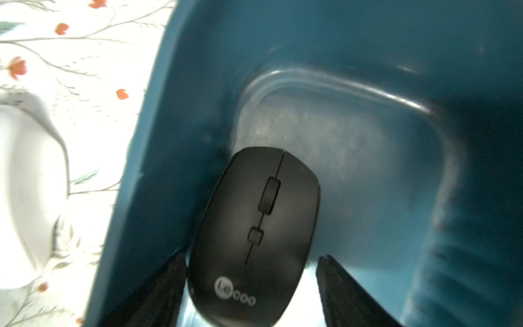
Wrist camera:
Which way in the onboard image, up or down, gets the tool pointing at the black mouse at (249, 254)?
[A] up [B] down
[A]
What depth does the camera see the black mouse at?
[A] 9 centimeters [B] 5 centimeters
[A]
